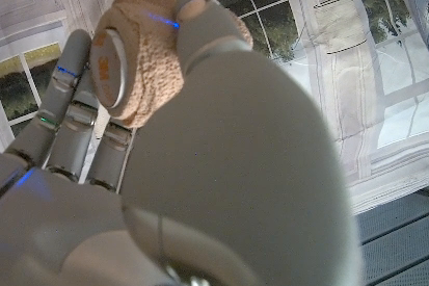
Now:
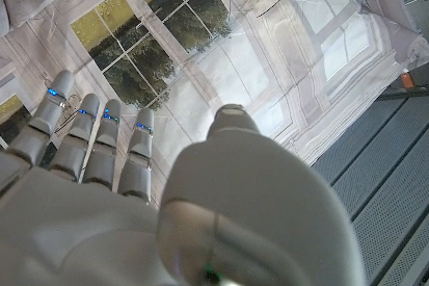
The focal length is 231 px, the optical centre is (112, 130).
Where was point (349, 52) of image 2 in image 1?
[414, 128]
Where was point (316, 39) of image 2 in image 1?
[383, 100]
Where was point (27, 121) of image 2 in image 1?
hidden
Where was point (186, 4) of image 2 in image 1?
[256, 13]
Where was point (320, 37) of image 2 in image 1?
[388, 100]
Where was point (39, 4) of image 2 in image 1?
out of view
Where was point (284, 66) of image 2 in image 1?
[336, 115]
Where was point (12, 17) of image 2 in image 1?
out of view
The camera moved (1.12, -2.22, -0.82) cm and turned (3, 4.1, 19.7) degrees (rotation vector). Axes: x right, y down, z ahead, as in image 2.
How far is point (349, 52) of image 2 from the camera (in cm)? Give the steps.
Same point in image 1: (414, 128)
Lens distortion: small, but non-square pixels can throw off triangulation
Depth ≈ 68.0 cm
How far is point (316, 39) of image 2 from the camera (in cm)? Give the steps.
Same point in image 1: (383, 100)
Lens distortion: small, but non-square pixels can throw off triangulation
Depth ≈ 63.8 cm
